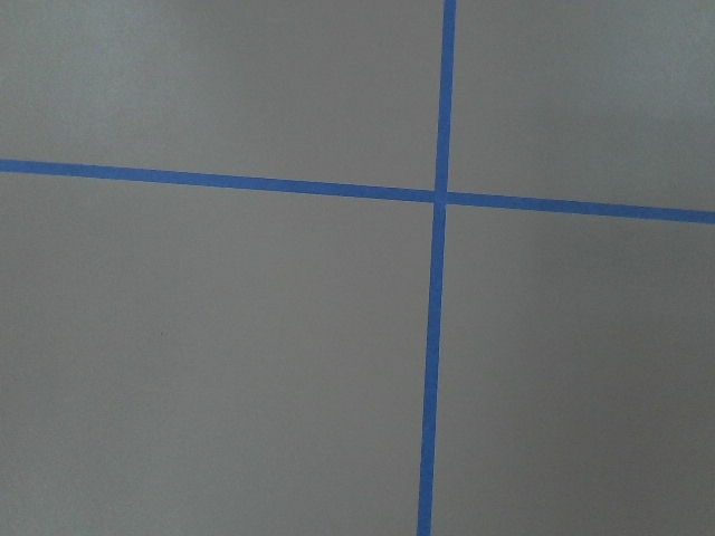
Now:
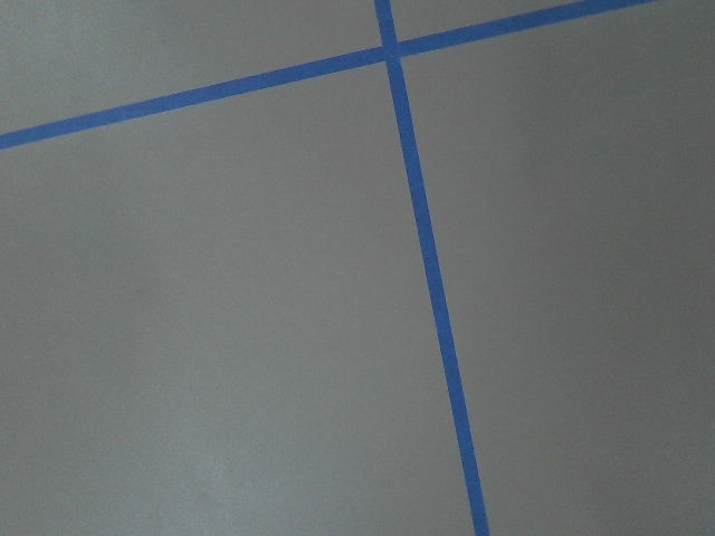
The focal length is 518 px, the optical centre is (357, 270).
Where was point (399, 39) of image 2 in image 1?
[448, 190]
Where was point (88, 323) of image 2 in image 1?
[101, 350]
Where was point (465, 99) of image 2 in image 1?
[490, 251]
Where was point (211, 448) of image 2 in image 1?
[175, 505]
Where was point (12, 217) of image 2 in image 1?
[69, 236]
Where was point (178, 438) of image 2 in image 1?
[146, 486]
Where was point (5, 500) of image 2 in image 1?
out of view
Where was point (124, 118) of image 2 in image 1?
[202, 184]
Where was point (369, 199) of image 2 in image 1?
[390, 309]
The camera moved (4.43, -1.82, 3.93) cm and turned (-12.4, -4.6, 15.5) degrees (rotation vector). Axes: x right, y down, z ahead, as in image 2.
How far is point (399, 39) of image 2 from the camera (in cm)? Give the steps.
In image 1: (448, 190)
Lens distortion: small
Without the rotation = (448, 190) rotated by (12.4, 4.6, -15.5) degrees = (456, 38)
Parallax in x = 456 − 399 = 57 px
Pixels from centre = 456 − 357 = 99 px
Depth = (focal length × move right − pixels from centre × move ahead) ÷ parallax = (518 × 4.43 − 99 × 3.93) ÷ 57 = (2294.74 − 389.07) ÷ 57 = 1905.67 ÷ 57 = 33.4 cm
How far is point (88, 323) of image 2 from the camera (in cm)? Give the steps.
In image 1: (101, 350)
Lens distortion: small
Without the rotation = (101, 350) rotated by (12.4, 4.6, -15.5) degrees = (170, 294)
Parallax in x = 170 − 88 = 82 px
Pixels from centre = 170 − 357 = -187 px
Depth = (focal length × move right − pixels from centre × move ahead) ÷ parallax = (518 × 4.43 − (-187) × 3.93) ÷ 82 = (2294.74 − (-734.91)) ÷ 82 = 3029.65 ÷ 82 = 36.9 cm
